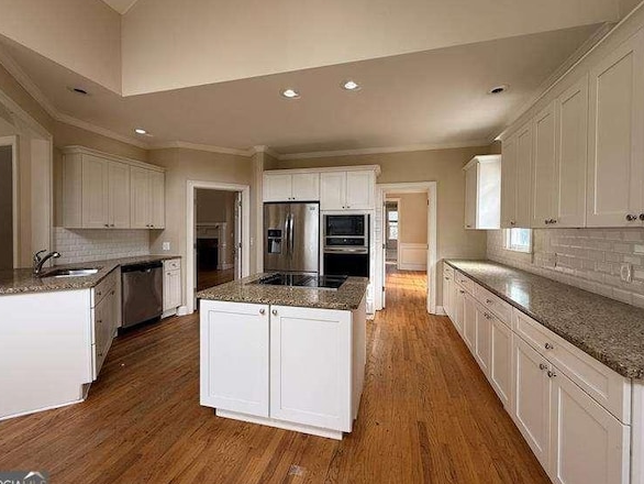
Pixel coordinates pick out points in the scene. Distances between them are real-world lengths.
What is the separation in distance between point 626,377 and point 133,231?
5.13 m

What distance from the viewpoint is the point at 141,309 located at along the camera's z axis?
3838mm

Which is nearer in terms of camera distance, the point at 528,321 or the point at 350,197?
the point at 528,321

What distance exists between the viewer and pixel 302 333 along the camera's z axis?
1.90 metres

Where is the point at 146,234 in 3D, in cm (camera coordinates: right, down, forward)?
(-270, -12, 461)

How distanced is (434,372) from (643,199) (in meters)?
2.09

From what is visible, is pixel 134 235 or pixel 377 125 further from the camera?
pixel 134 235

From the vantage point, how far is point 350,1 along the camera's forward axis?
2173 millimetres

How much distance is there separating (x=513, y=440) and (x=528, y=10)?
2.72 m

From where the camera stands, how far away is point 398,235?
9.82m

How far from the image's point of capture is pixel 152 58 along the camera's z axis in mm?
2732

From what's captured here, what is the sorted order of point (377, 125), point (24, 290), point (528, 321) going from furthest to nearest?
1. point (377, 125)
2. point (24, 290)
3. point (528, 321)

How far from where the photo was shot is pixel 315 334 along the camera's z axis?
6.16 feet

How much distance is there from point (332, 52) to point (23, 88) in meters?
2.76

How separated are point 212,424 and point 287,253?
8.53ft

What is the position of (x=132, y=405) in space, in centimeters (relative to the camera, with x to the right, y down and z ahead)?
(-143, 122, 229)

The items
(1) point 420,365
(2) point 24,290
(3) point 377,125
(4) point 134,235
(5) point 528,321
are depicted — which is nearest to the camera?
(5) point 528,321

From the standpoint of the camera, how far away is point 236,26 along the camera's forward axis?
246 centimetres

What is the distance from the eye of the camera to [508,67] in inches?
90.5

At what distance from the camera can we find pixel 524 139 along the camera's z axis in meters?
2.52

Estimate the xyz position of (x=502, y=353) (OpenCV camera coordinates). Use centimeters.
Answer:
(128, 79, 216)

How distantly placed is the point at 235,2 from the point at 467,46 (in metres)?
1.90
